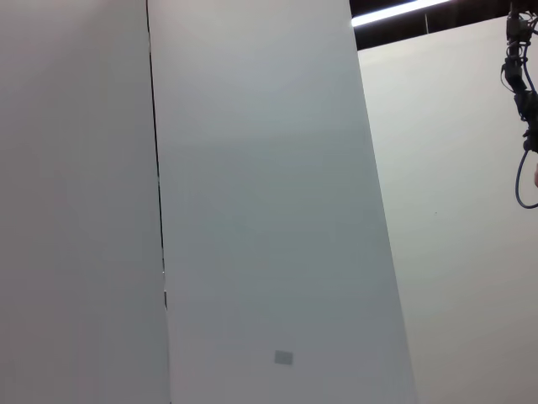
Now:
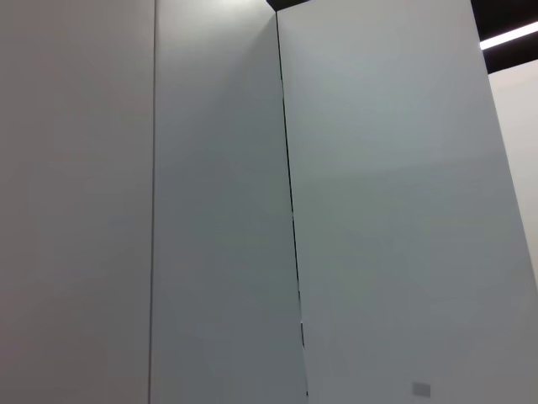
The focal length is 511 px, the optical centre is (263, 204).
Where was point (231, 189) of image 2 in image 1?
[87, 149]
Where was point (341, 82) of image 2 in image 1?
[214, 40]
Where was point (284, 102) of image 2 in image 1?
[151, 56]
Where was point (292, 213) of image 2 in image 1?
[157, 178]
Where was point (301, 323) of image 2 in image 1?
[164, 291]
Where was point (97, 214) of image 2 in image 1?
out of view
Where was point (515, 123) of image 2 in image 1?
[373, 101]
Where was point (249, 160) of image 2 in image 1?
[109, 117]
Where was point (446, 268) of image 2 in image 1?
[311, 238]
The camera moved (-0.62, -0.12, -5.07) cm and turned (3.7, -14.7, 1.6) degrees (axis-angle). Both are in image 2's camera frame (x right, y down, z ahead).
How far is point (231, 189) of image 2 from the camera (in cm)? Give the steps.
Match in image 1: (87, 149)
Lens distortion: small
With the camera's turn undone = (87, 149) rotated by (-3.7, 14.7, -1.6) degrees = (224, 187)
Parallax in x = 224 - 231 = -7 px, too small to triangulate
Estimated depth: about 85.5 cm
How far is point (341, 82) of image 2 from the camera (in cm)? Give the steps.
Match in image 1: (214, 40)
Lens distortion: small
With the camera's turn undone = (214, 40) rotated by (-3.7, 14.7, -1.6) degrees = (342, 74)
Parallax in y = 74 - 82 = -8 px, too small to triangulate
Estimated depth: about 106.3 cm
